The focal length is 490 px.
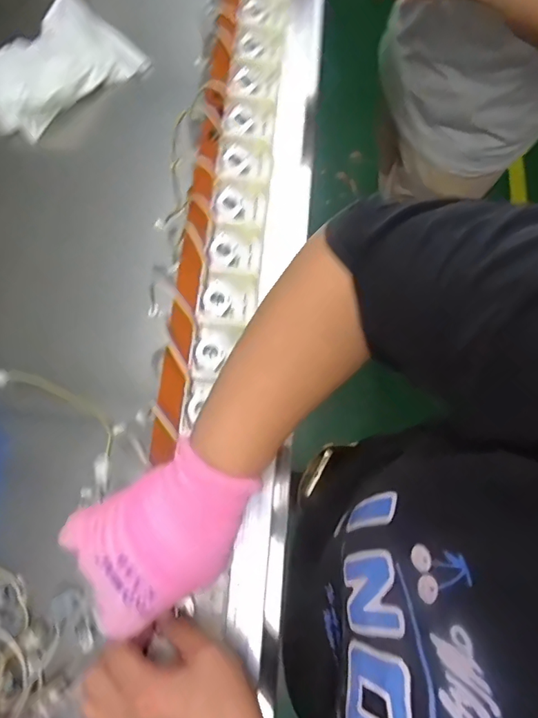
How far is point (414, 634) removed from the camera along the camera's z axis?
0.231 m

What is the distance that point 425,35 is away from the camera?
2.186 ft

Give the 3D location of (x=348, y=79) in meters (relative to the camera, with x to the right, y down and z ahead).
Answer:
(0.243, -0.851, 1.506)

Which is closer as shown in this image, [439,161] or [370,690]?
[370,690]

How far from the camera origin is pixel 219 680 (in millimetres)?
310

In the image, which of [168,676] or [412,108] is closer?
[168,676]

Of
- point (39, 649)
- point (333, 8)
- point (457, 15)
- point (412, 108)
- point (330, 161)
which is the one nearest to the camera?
point (39, 649)

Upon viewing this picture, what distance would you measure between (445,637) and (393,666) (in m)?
0.036

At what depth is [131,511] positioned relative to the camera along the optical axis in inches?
11.69

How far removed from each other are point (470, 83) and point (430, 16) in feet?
0.352

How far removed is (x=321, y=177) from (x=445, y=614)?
148.5cm

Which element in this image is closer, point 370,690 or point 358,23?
point 370,690

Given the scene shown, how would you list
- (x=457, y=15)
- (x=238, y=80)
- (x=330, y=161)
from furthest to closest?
(x=330, y=161), (x=457, y=15), (x=238, y=80)

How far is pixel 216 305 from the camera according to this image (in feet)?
1.440

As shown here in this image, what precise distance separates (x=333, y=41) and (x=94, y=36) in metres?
0.938

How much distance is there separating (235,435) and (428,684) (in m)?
0.151

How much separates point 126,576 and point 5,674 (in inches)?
10.97

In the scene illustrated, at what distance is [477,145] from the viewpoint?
791 mm

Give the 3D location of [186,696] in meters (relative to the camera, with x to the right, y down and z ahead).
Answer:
(-0.050, 0.205, 0.300)

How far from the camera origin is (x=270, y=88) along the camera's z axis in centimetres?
51.9

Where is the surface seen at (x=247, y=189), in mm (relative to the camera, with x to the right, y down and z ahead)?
(-21, -167, 487)

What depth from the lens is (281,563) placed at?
497 mm

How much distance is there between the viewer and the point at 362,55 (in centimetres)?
142.3
